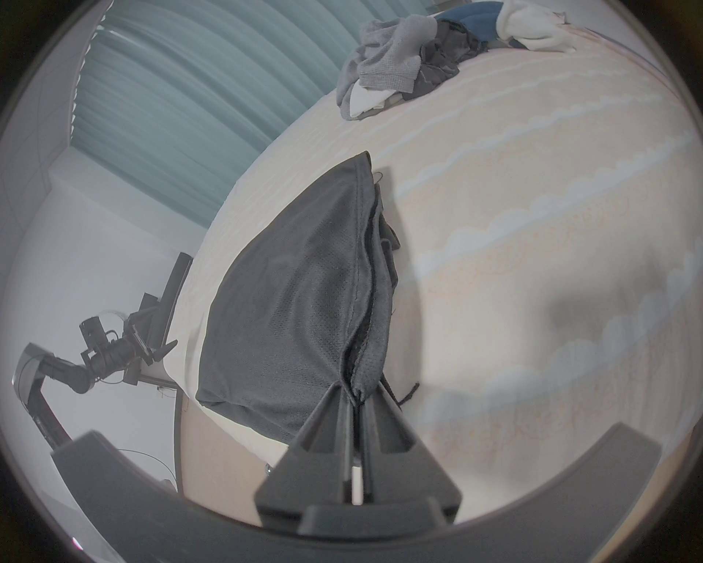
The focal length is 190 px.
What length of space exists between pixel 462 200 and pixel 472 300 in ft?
0.219

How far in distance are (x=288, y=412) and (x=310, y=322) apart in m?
0.070

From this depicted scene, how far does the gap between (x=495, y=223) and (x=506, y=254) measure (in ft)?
0.068

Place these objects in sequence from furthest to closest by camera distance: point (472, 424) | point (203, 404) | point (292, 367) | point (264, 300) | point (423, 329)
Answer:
point (203, 404) > point (264, 300) > point (292, 367) > point (423, 329) > point (472, 424)

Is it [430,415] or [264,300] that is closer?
[430,415]

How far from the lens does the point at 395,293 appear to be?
111 mm

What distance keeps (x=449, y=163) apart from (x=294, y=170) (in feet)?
1.059

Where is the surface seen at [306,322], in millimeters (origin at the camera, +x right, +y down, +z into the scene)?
(-28, 26, 119)

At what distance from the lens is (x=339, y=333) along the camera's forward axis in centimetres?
10.8

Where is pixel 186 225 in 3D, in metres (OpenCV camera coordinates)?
(-2.111, -0.725, 1.907)

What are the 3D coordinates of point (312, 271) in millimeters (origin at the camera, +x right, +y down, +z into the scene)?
(-28, -7, 134)

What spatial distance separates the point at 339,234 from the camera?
0.136 meters

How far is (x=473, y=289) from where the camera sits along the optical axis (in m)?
0.085

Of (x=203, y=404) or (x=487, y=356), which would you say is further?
(x=203, y=404)

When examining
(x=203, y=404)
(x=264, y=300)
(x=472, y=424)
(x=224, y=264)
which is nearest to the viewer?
(x=472, y=424)

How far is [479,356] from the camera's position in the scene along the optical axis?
0.072m

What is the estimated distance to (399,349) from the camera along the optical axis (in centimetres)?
9.7

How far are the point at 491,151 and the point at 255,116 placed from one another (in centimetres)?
175.4

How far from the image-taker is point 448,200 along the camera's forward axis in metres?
0.113

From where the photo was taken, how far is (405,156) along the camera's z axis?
157mm

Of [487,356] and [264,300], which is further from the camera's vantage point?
[264,300]

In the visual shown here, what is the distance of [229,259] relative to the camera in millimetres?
378

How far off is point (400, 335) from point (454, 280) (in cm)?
4.1
